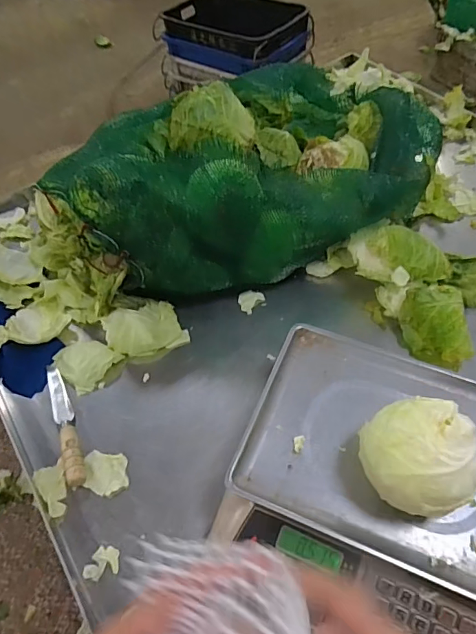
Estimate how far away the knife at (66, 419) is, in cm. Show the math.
Opposite edges: (54, 366), (77, 486)
Real span across the view ≈ 17.2 cm
Span in the image = √((77 - 54)² + (486 - 366)²) = 122 px
Focal length ≈ 460 px
Depth = focal length · real span / span in the image = 460 · 17.2 / 122 = 64.9 cm
